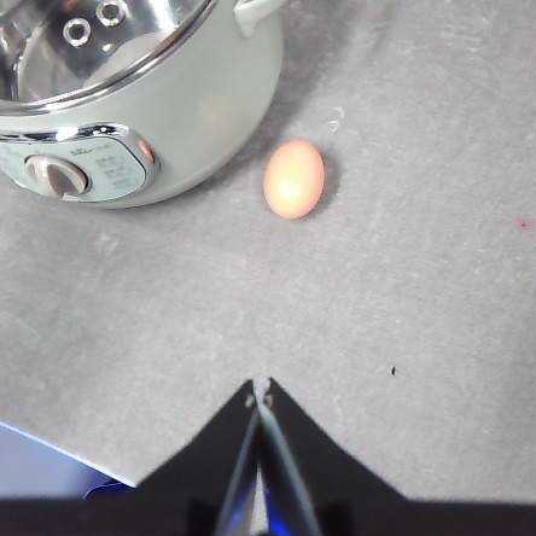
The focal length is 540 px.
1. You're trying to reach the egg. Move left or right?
right
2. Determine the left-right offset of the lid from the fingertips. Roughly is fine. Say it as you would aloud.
twenty centimetres to the left
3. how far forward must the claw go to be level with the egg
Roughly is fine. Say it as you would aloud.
twenty-seven centimetres
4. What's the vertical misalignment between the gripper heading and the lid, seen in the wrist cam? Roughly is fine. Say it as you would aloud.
nine centimetres up
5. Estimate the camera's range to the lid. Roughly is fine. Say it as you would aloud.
forty-four centimetres
